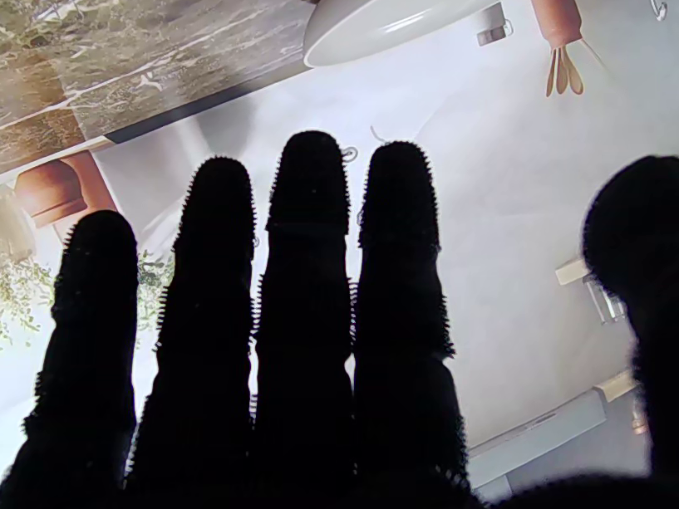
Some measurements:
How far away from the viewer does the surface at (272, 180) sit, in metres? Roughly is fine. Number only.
0.65
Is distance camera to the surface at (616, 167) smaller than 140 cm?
Yes.
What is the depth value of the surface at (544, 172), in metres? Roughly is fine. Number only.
0.73
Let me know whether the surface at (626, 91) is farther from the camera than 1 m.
No.
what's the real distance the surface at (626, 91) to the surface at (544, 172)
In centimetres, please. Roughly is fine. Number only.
19
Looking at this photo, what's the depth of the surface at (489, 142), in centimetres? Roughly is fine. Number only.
71
